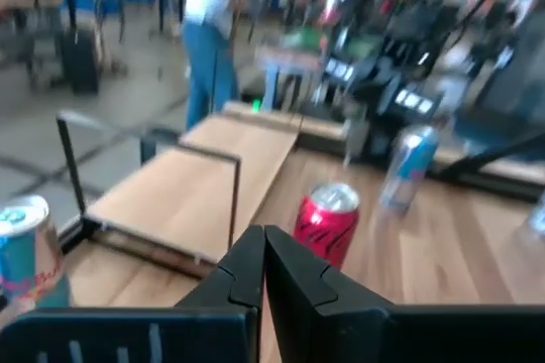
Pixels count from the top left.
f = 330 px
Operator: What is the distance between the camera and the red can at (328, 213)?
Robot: 13 inches.
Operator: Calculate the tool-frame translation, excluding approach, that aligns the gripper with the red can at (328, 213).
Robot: 3 inches to the right / 3 inches down.
